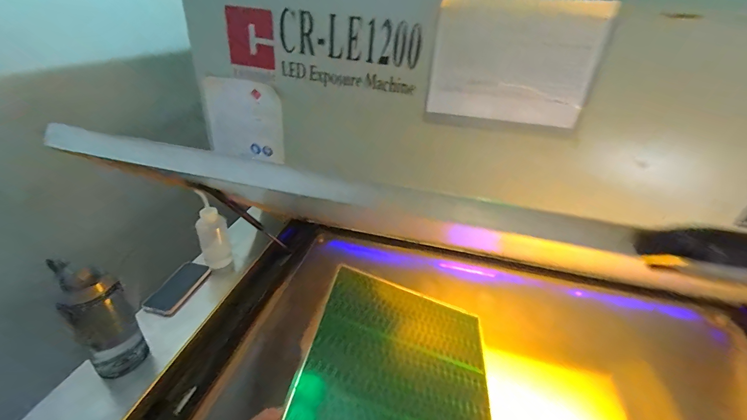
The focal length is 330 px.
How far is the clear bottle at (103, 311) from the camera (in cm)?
60.9
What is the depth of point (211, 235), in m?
0.837
